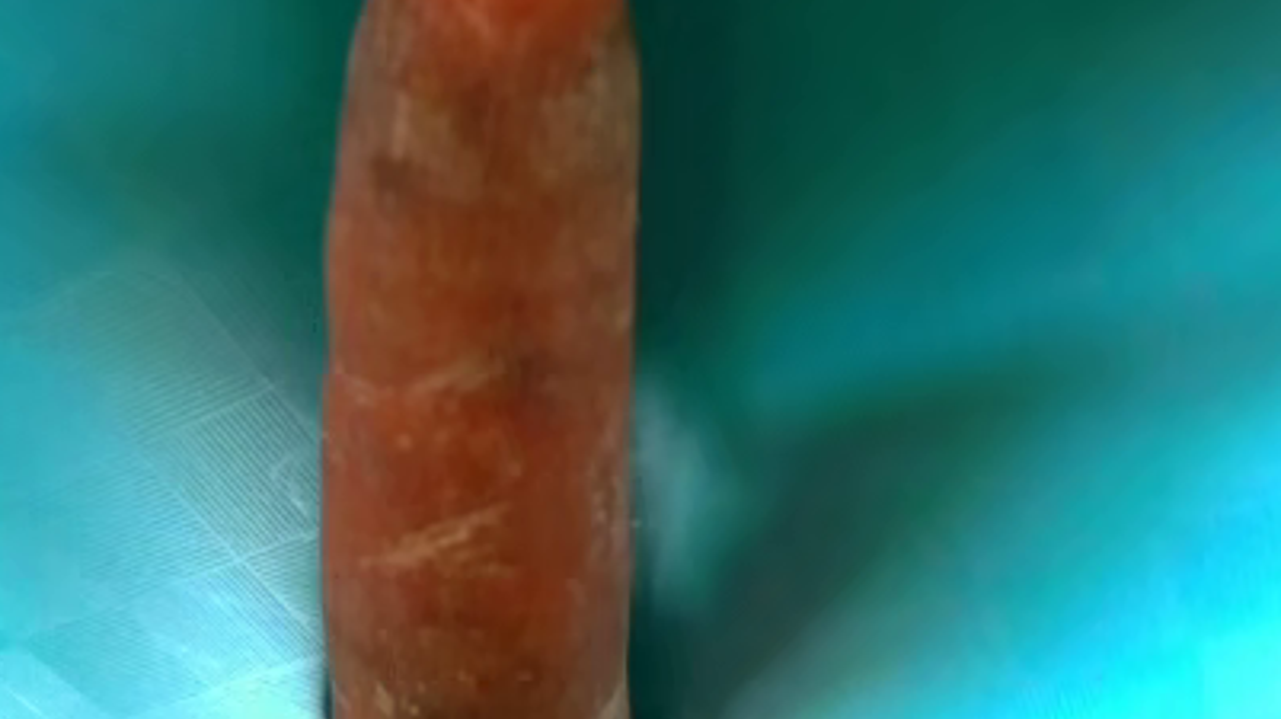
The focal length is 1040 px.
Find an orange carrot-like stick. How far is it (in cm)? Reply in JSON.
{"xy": [483, 186], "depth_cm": 5.4}
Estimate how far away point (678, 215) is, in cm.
6.2
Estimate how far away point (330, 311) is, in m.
0.063
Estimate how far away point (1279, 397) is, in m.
0.067
